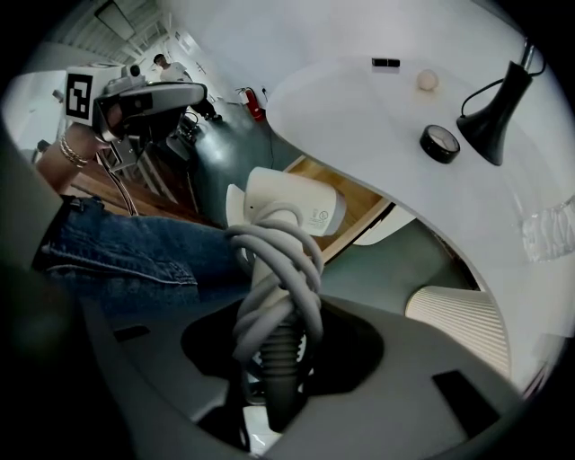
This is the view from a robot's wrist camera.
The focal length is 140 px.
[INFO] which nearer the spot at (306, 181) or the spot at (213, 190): the spot at (306, 181)
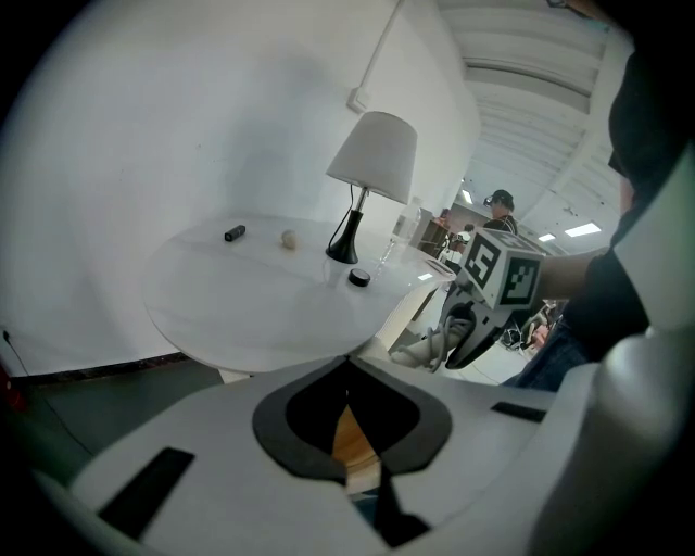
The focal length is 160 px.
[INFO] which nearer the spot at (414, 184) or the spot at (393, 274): the spot at (393, 274)
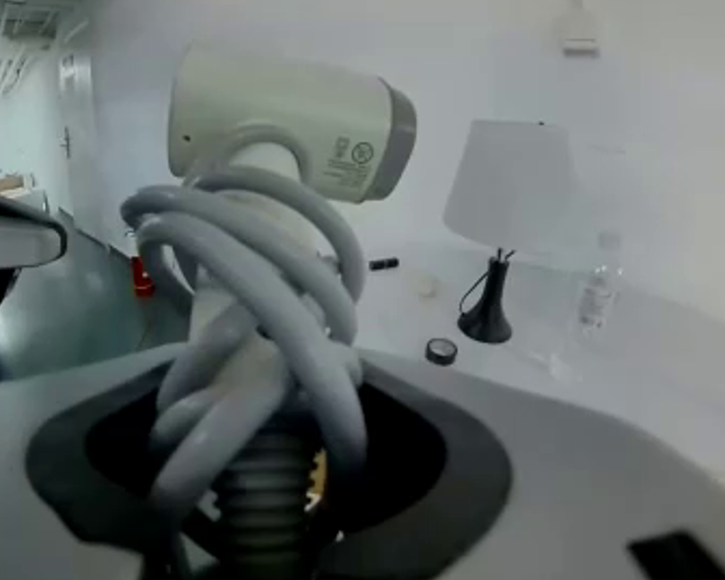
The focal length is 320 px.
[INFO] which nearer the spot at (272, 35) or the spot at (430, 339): the spot at (430, 339)
